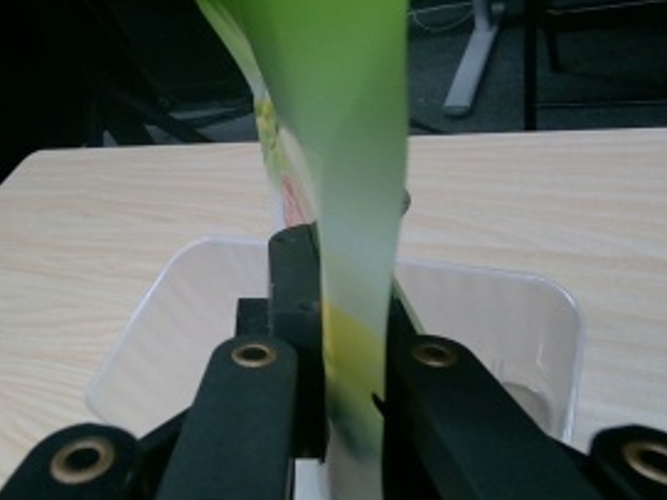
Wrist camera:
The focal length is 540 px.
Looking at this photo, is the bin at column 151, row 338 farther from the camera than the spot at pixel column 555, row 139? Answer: Nope
